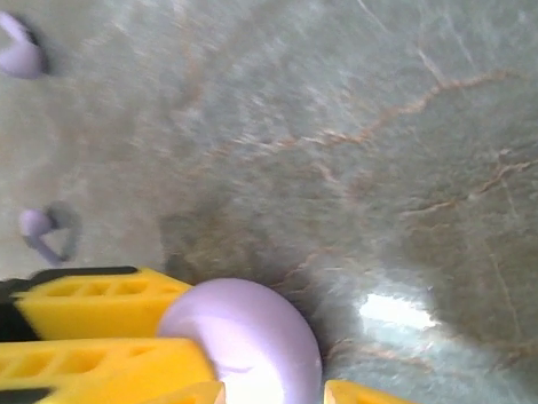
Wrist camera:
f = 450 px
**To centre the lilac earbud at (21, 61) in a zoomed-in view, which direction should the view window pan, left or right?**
left

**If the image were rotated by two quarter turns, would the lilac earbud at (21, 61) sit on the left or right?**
right

